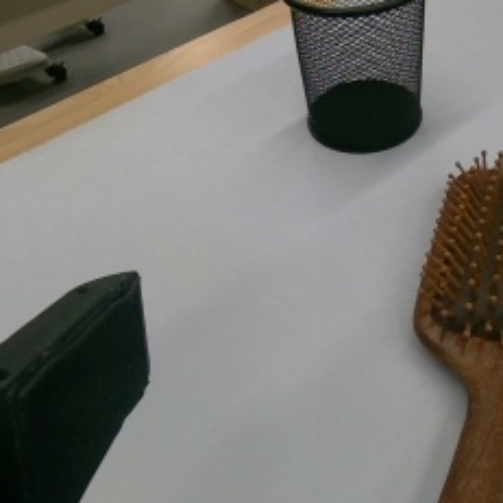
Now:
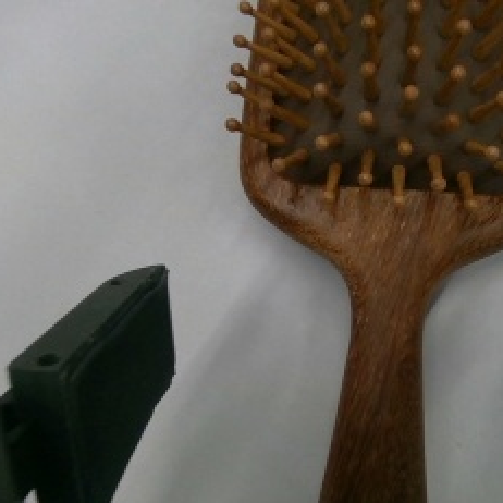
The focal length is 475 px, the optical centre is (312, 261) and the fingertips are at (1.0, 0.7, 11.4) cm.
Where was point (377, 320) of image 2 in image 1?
[484, 409]
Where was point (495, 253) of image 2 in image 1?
out of view
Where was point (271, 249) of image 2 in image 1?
[418, 369]
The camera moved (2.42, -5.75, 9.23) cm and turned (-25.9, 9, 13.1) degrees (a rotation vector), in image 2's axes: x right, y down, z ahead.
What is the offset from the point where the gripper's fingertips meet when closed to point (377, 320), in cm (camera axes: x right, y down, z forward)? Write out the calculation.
In image 1: (484, 409)
Lens distortion: small
Corrected for the turn = (484, 409) rotated by (25.9, -9, -13.1) degrees = (404, 157)
Disparity in y = 157 - 320 = -163 px
Pixels from centre = 157 - 261 = -104 px
Depth = (focal length * move down - pixels from centre * move ahead) / disparity = (475 * (-5.75) - (-104) * 9.23) / (-163) = (-2731.25 - (-959.92)) / (-163) = -1771.33 / (-163) = 10.9 cm
Right of the camera = (x - centre x) * depth / focal length = (377 - 312) * 10.9 / 475 = 1.5 cm
Down from the camera = (y - centre y) * depth / focal length = (320 - 261) * 10.9 / 475 = 1.4 cm
Offset = (right, down, depth) - fingertips = (1.5, 1.4, 10.9) - (1.0, 0.7, 11.4) = (0.5, 0.7, -0.5) cm
Would the fingertips close on that exact spot? yes
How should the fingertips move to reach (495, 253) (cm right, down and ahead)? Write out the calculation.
In image 1: out of view, so can't triangulate
Estimated depth ~ 12.6 cm
Right of the camera = (x - centre x) * depth / focal length = (495 - 312) * 12.6 / 475 = 4.9 cm
Down from the camera = (y - centre y) * depth / focal length = (253 - 261) * 12.6 / 475 = -0.2 cm
Offset = (right, down, depth) - fingertips = (4.9, -0.2, 12.6) - (1.0, 0.7, 11.4) = (3.9, -0.9, 1.2) cm
Would the fingertips close on that exact spot? maybe
